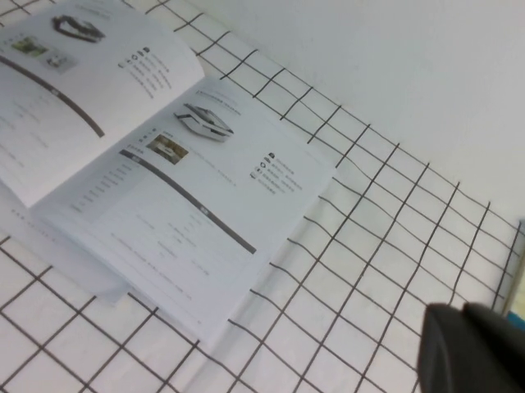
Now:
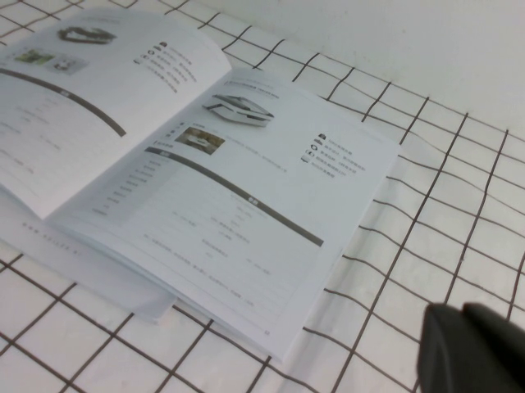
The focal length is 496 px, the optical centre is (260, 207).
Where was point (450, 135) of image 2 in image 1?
[379, 163]
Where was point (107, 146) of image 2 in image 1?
[86, 147]
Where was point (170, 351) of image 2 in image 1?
[122, 329]
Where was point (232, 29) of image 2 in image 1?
[211, 33]
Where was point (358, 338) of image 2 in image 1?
[268, 332]
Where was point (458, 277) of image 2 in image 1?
[355, 289]
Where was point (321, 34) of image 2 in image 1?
[288, 53]
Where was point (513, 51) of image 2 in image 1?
[440, 104]
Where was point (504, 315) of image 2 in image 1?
[385, 325]
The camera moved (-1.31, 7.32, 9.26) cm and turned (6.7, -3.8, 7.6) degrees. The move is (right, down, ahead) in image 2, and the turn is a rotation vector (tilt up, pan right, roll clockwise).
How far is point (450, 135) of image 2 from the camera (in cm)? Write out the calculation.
Match in image 1: (379, 163)
Lens distortion: small
Corrected for the turn = (379, 163) rotated by (-6.7, 3.8, -7.6) degrees = (410, 203)
Parallax in y = 203 - 135 = 68 px
Pixels from centre = 203 - 207 = -4 px
Depth = (focal length · move down - pixels from centre · move ahead) / parallax = (496 · 7.32 - (-4) · 9.26) / 68 = (3630.72 - (-37.04)) / 68 = 3667.76 / 68 = 53.9 cm
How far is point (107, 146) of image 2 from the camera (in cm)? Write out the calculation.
Match in image 1: (86, 147)
Lens distortion: small
Corrected for the turn = (86, 147) rotated by (-6.7, 3.8, -7.6) degrees = (120, 227)
Parallax in y = 227 - 146 = 81 px
Pixels from centre = 227 - 207 = 20 px
Depth = (focal length · move down - pixels from centre · move ahead) / parallax = (496 · 7.32 - 20 · 9.26) / 81 = (3630.72 - 185.2) / 81 = 3445.52 / 81 = 42.5 cm
